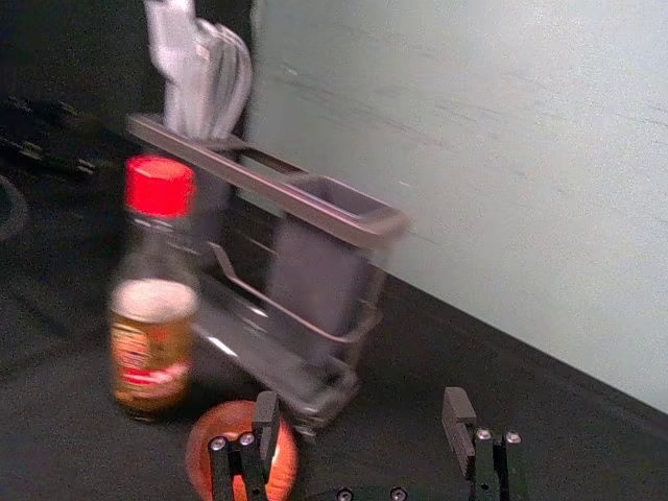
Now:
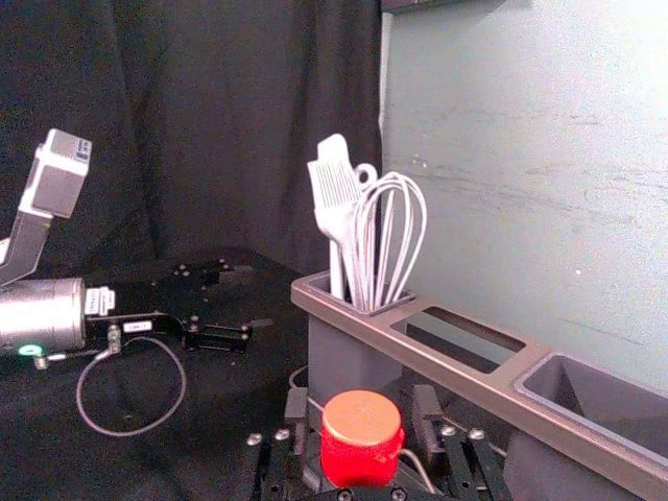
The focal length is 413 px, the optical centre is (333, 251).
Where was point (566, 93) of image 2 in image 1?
[414, 24]
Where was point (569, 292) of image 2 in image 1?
[394, 200]
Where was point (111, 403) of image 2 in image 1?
out of view
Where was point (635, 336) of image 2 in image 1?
[434, 237]
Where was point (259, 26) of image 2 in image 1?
out of view
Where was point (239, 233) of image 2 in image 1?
[93, 108]
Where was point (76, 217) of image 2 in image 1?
out of view
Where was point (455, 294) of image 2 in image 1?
hidden
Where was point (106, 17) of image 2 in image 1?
out of view
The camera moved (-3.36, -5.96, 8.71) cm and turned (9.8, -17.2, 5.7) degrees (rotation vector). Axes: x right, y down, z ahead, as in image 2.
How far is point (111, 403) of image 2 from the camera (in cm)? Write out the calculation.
Same point in image 1: out of view, so can't triangulate
Depth by eye ≈ 39.9 cm
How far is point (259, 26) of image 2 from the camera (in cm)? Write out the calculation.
Same point in image 1: out of view, so can't triangulate
Depth by eye ≈ 74.1 cm
